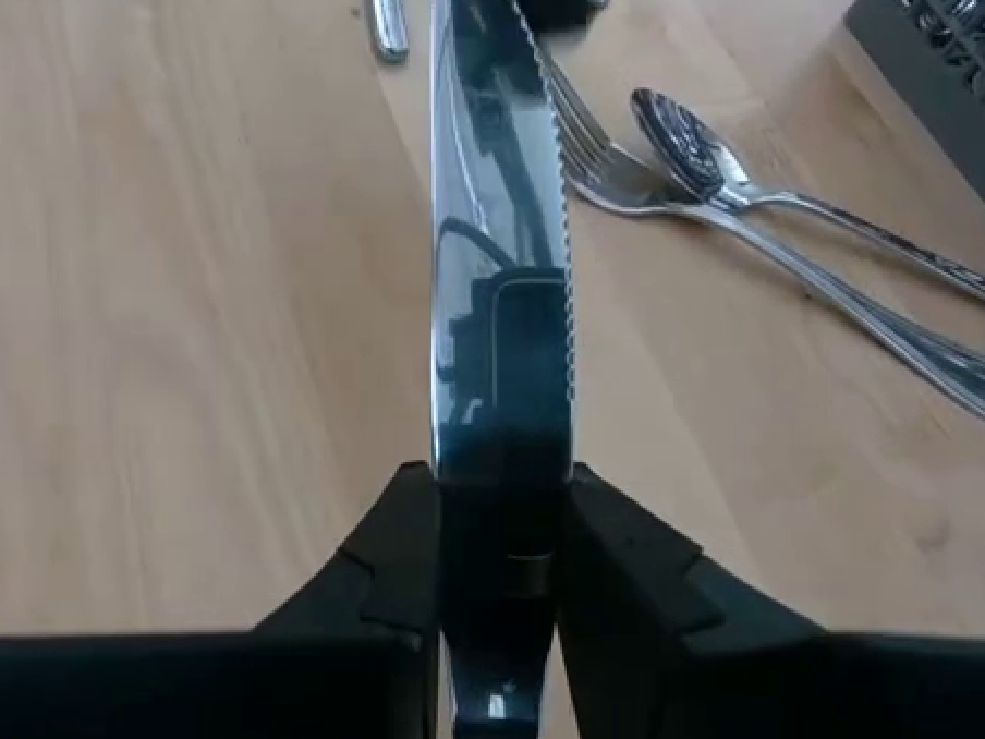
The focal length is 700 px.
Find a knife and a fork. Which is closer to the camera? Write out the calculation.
Knife: at (504, 323), depth ≈ 8.5 cm
Fork: at (611, 177), depth ≈ 22.4 cm
Depths: 8.5 < 22.4
Answer: knife
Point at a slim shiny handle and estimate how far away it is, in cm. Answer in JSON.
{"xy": [388, 51], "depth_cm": 23.5}
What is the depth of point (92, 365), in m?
0.17
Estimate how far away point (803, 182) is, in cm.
24.0
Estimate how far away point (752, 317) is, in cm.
20.9
